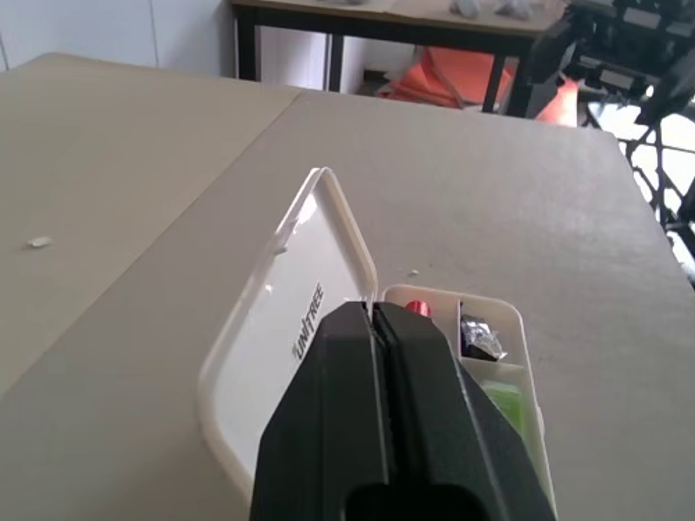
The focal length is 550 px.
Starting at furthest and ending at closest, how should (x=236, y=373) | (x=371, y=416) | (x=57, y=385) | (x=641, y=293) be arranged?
(x=641, y=293), (x=57, y=385), (x=236, y=373), (x=371, y=416)

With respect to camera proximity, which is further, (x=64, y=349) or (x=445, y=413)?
(x=64, y=349)

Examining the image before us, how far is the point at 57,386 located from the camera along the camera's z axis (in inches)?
10.32

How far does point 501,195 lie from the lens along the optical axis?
49.1cm

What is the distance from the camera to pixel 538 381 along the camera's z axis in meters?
0.29

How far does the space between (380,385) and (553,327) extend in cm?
28.9

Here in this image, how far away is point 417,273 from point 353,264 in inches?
3.03

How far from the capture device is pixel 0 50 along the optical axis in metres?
0.71

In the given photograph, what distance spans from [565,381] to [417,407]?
0.838 feet

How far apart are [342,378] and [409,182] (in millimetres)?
440

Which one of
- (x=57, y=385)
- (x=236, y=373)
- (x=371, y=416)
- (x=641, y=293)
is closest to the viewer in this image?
(x=371, y=416)

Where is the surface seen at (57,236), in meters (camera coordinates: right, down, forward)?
(-0.204, -0.017, 0.381)

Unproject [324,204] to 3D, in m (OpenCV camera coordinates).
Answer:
(-0.011, -0.027, 0.272)

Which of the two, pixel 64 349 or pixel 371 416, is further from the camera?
pixel 64 349

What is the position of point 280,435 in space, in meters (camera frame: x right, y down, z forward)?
(-0.008, 0.021, 0.064)

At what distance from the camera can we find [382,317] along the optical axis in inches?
3.32

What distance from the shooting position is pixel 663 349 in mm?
326

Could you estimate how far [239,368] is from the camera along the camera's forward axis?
0.530 ft

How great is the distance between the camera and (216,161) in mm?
505

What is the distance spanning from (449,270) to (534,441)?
6.08 inches

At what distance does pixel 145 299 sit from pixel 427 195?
257 millimetres

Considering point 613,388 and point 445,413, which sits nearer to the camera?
point 445,413

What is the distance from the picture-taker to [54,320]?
30.6cm
